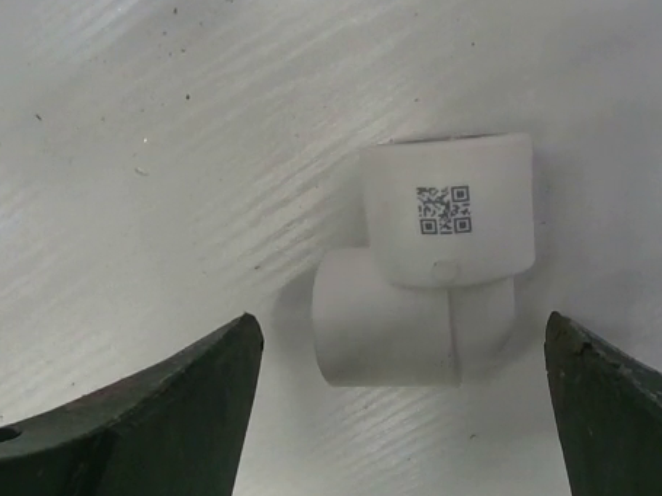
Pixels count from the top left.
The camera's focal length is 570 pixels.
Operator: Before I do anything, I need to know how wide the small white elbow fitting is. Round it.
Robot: That'd be about 5 centimeters.
